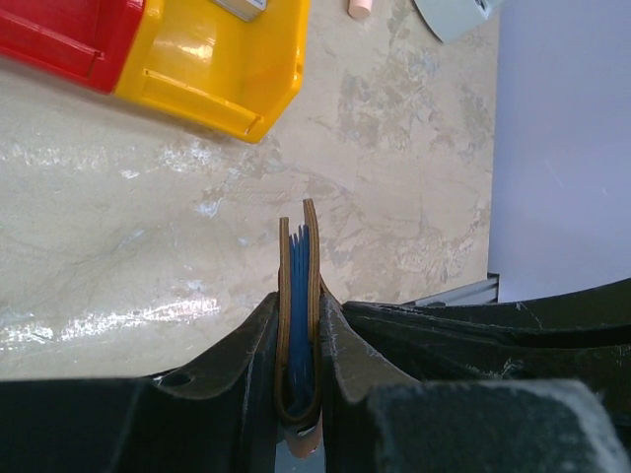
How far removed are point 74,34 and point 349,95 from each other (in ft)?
0.910

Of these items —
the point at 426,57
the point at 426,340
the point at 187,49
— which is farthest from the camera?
the point at 426,57

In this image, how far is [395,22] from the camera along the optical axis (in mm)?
494

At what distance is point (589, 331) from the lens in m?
0.114

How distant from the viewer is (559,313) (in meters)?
0.125

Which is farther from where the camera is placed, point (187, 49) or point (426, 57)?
point (426, 57)

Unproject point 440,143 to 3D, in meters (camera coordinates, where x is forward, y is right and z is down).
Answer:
(0.584, 0.180, -0.147)

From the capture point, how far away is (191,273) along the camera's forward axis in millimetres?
341

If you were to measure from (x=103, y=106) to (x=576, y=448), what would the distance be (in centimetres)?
33.4

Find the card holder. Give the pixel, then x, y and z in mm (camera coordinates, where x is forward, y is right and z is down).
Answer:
(283,296), at (124, -12, 18)

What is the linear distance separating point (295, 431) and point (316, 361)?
1.9cm

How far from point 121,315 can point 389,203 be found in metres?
0.345

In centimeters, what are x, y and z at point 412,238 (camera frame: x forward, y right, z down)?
(55.7, 13.1, -0.1)

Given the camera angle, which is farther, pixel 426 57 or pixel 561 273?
pixel 561 273

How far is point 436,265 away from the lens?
1.983 feet

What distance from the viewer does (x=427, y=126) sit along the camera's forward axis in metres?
0.558

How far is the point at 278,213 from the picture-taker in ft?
1.303

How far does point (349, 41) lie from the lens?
0.442 meters
